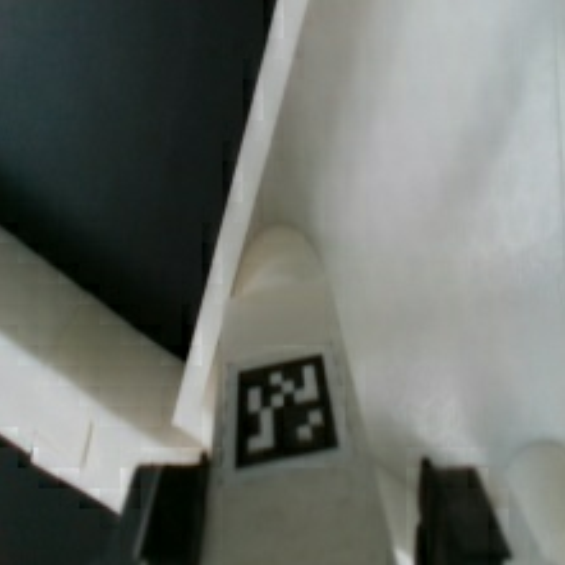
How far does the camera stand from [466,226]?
0.459 ft

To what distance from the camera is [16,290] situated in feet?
0.448

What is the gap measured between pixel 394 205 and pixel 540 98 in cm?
4.9

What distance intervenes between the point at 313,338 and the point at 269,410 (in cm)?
1.8

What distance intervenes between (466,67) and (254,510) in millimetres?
105

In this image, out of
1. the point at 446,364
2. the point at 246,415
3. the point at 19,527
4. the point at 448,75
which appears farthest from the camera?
the point at 19,527

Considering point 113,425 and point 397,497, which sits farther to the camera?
point 397,497

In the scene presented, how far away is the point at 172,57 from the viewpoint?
0.430 feet

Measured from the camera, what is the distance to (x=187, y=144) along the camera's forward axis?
137 mm

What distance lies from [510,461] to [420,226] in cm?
7.0

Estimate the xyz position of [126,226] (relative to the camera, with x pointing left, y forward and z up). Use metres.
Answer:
(0.055, 0.144, 0.011)

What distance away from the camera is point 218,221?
0.143 metres

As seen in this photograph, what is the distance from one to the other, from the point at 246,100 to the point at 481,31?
7.5 centimetres

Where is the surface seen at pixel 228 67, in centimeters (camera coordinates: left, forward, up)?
(1.7, 13.1, 3.9)

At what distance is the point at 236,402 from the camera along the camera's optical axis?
0.087 meters

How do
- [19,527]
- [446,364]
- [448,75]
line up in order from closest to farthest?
[448,75] < [446,364] < [19,527]

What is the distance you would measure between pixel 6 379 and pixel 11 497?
6.3 centimetres

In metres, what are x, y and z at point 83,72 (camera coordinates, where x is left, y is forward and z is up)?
(0.065, 0.133, 0.038)

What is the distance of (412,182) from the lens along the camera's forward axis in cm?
13.7

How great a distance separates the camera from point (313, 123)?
0.435 ft

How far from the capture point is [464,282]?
0.475 feet

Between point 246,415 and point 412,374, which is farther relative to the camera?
point 412,374

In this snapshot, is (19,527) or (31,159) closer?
(31,159)
